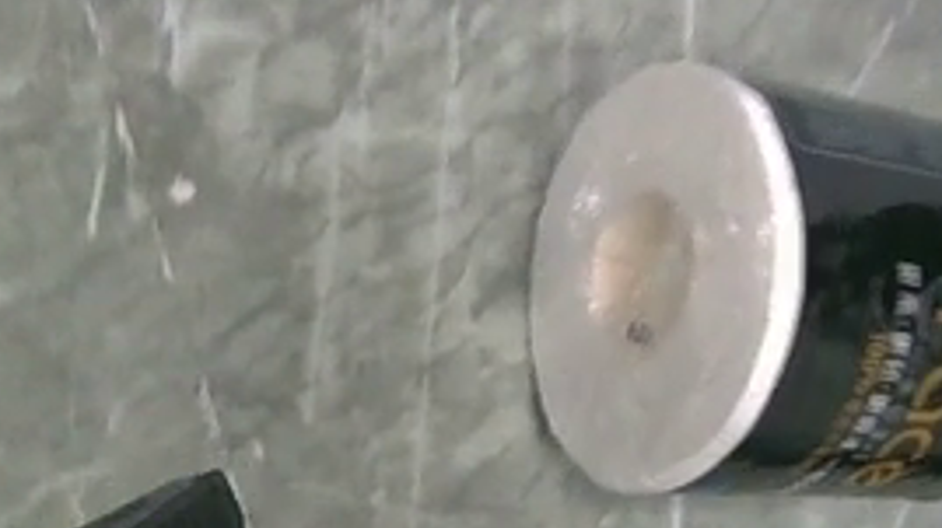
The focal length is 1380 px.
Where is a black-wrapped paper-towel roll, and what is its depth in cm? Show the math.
Position in the image: (786, 277)
Endpoints: (802, 486), (808, 91)
Span in pixels = √((808 - 802)² + (486 - 91)²) = 395 px
Actual span ≈ 8.8 cm
Distance = focal length · actual span / span in pixels = 1380 · 8.8 / 395 = 30.7 cm
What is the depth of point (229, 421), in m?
0.31
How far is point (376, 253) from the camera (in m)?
0.34
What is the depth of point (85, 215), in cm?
29.5
